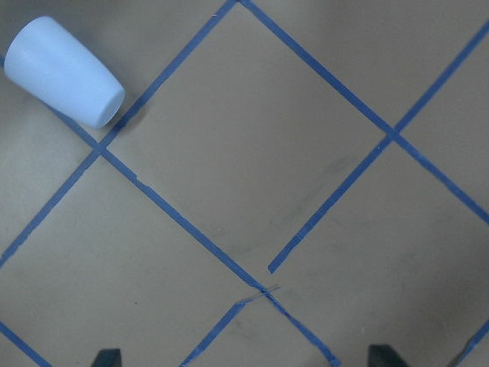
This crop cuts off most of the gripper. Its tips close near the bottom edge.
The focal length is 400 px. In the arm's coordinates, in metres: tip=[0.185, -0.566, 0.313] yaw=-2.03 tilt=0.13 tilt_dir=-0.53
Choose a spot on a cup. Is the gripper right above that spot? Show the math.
Cup: at (49, 63)
Where the gripper would land: (223, 267)
Gap right in the image: about -0.172 m
Gap up in the image: about 0.214 m
Image right, in the arm's axes = (cos(yaw), sin(yaw)) = (cos(-2.03), sin(-2.03)) = (-0.443, -0.896)
Image up, in the arm's axes = (-sin(yaw), cos(yaw)) = (0.896, -0.443)
Move = gap right * image right + gap up * image up = -0.172 * (-0.443, -0.896) + 0.214 * (0.896, -0.443) = (0.268, 0.059) m
Goal = tip + move = (0.185, -0.566) + (0.268, 0.059) = (0.453, -0.507) m
Distance to move = sqrt(0.268^2 + 0.059^2) = 0.274 m
Lined up (within 0.02 m)? 0.274 >= 0.02, so no
